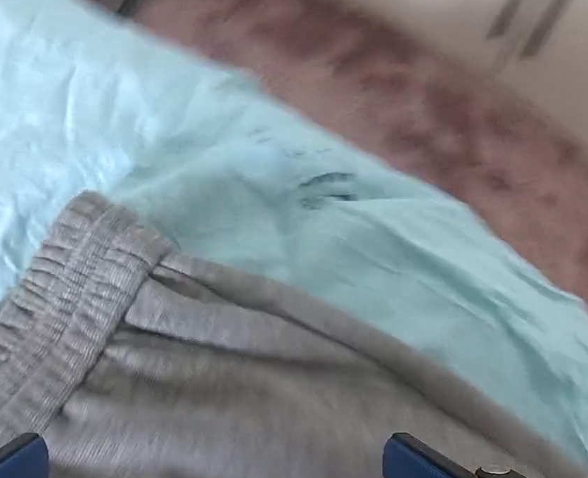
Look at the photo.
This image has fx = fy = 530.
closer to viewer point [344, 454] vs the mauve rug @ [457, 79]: Point [344, 454]
